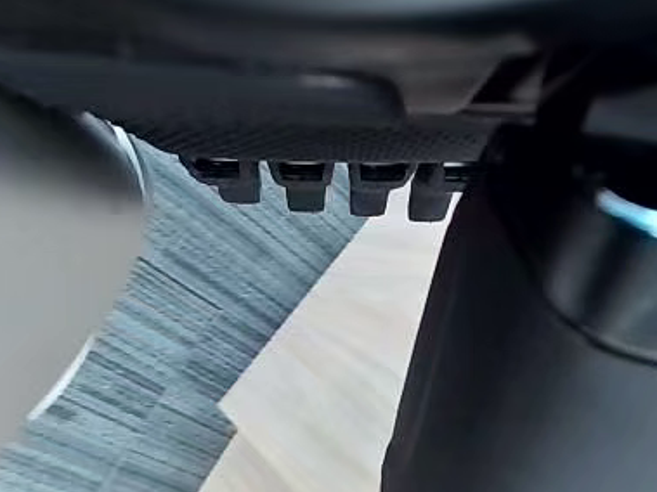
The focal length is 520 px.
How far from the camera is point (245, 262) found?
0.665 m

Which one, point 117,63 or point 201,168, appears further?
point 201,168

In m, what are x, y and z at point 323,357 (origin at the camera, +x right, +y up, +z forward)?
(-0.006, -0.138, 0.627)

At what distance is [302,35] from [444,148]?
29 millimetres

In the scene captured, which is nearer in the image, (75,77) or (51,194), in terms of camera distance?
(75,77)

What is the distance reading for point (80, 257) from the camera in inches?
3.92

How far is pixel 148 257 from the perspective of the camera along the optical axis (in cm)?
60.7

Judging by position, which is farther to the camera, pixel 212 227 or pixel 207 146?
pixel 212 227

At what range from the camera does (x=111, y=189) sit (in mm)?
102

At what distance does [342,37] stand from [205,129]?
0.097 feet

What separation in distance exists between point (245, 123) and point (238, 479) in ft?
2.175

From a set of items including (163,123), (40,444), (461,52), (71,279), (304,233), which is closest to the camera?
(461,52)

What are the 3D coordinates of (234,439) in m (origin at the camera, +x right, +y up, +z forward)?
(-0.125, -0.259, 0.682)

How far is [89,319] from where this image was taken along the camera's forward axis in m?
0.109

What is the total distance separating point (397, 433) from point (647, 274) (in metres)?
0.042

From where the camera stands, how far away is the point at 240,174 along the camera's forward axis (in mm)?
122

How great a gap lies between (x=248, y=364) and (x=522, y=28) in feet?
2.218

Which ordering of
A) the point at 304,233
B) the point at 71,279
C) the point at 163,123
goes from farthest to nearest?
the point at 304,233
the point at 71,279
the point at 163,123

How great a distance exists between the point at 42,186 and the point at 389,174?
0.064 metres

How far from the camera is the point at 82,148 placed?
0.310ft

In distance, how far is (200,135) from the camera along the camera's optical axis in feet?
0.247

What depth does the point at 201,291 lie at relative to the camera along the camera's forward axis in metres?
0.642

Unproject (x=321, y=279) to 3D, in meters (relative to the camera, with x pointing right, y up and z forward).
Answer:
(-0.010, -0.048, 0.716)
